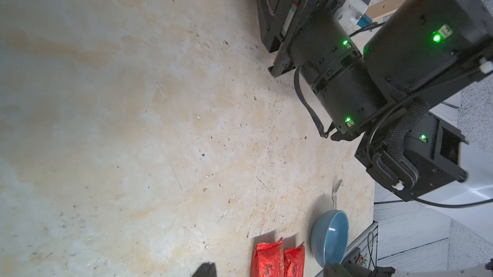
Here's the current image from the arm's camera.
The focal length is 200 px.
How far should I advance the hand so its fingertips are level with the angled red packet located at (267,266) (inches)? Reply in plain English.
Only counting the approach direction, the angled red packet located at (267,266) is forward of the fingertip plane by 4.9 in.
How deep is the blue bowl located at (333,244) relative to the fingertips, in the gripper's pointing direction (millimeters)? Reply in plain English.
Along the tool axis, the blue bowl located at (333,244) sits beyond the tool tip by 241 mm.
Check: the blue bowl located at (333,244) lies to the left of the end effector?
no
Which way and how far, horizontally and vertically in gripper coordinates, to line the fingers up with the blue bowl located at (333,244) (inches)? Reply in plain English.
In gripper coordinates, pointing the fingers straight at the blue bowl located at (333,244) calls for a shift of 5.9 in right and 10.5 in down.
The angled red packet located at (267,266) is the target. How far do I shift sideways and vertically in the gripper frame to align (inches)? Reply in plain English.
Aligning the claw with the angled red packet located at (267,266) in gripper coordinates takes 0.1 in right and 6.8 in down.
